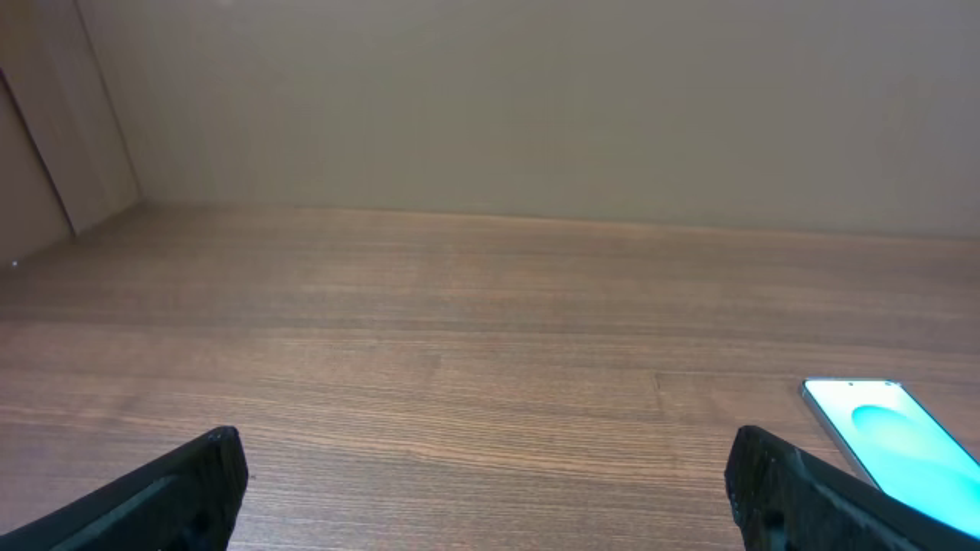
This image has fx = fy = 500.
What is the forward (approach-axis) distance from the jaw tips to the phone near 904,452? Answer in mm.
152 millimeters
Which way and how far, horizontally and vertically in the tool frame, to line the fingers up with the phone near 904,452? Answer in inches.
10.0 inches right, then 6.1 inches down
